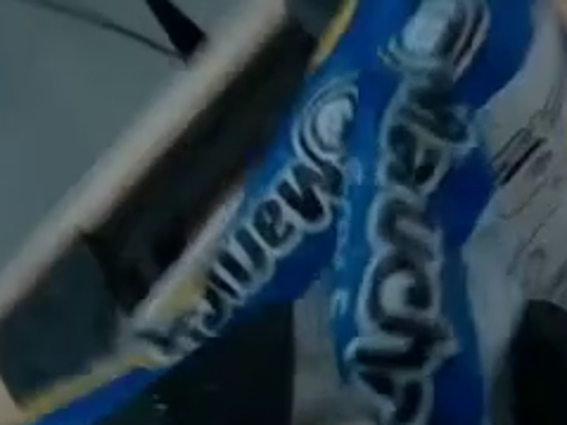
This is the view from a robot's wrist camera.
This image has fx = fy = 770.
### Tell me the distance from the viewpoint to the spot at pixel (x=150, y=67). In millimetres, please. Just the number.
1350

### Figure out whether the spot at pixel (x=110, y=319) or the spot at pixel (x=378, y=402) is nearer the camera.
spot at pixel (x=378, y=402)

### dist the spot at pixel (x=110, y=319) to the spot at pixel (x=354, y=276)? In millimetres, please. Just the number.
182

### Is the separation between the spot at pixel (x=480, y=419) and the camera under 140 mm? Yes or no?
Yes

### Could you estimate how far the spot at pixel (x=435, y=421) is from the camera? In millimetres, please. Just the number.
90

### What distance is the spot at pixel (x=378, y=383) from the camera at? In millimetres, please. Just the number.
90

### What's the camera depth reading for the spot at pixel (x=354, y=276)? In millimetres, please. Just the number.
92

